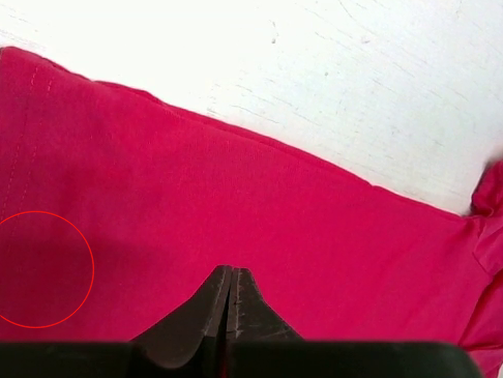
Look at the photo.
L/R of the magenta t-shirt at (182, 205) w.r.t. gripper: Left
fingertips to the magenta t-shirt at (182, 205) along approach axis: 8 cm
